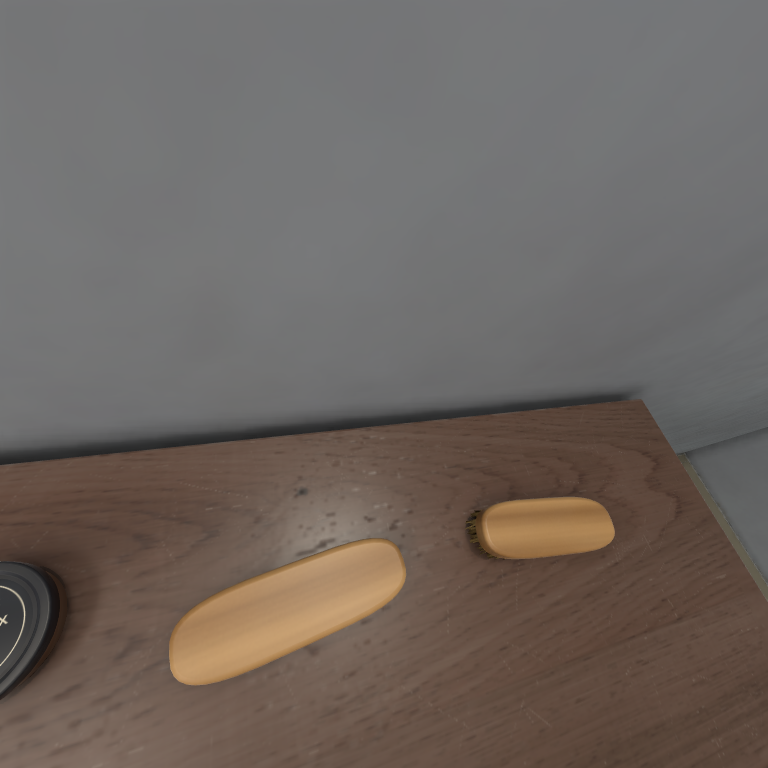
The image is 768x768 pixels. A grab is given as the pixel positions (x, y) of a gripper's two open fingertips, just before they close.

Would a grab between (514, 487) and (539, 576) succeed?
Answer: Yes

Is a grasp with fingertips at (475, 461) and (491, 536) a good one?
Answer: No

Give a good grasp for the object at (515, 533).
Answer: [[521, 491], [544, 571]]

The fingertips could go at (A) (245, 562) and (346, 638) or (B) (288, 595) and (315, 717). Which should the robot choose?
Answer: A

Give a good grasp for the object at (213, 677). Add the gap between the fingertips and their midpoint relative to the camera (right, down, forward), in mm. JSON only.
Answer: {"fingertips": [[290, 546], [311, 656]], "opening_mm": 70, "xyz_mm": [-60, 155, 233]}

